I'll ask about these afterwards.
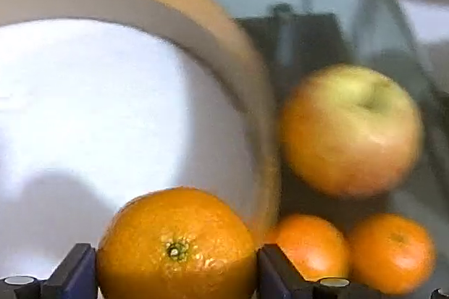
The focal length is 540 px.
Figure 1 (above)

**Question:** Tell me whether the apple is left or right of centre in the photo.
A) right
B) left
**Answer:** A

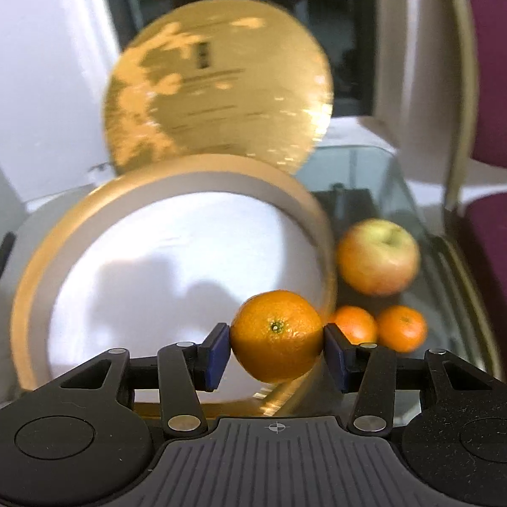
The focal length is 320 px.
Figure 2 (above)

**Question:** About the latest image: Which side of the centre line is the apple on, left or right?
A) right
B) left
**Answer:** A

